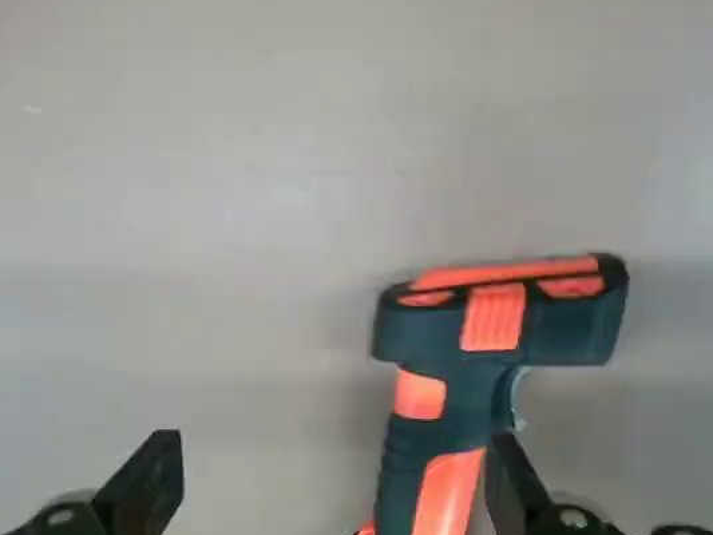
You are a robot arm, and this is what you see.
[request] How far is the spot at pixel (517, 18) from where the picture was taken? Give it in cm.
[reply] Roughly 25.4 cm from the viewpoint.
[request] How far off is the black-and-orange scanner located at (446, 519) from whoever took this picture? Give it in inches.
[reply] The black-and-orange scanner located at (446, 519) sits about 9.1 in away.
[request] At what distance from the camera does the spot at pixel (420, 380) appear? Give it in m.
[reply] About 0.225 m.
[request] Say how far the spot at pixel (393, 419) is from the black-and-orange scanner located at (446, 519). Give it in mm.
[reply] Roughly 50 mm.
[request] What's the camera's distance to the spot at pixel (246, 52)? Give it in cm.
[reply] Close to 27.8 cm.
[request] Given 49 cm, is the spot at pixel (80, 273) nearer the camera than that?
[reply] Yes
